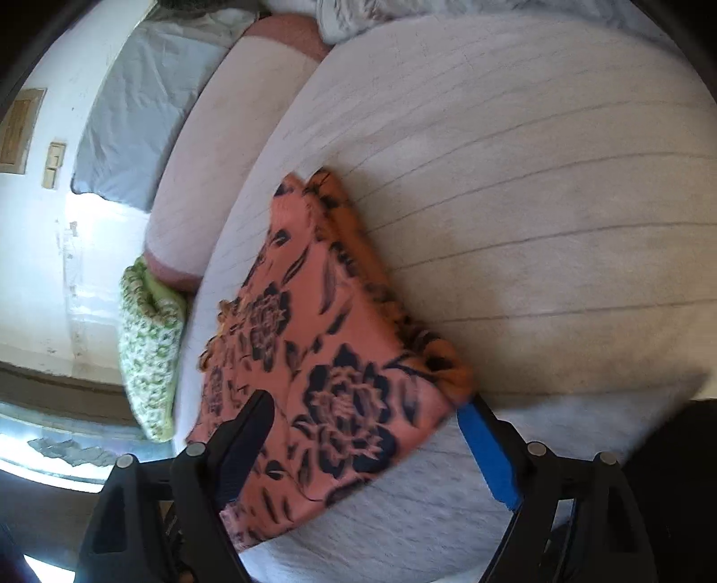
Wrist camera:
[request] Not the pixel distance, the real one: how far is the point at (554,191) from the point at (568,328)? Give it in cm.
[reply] 6.5 centimeters.
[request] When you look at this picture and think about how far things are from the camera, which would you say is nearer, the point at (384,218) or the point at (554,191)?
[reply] The point at (554,191).
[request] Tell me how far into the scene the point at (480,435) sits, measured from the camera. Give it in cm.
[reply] 8.5 centimeters.
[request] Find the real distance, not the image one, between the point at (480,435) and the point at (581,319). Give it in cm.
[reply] 6.3 centimeters.
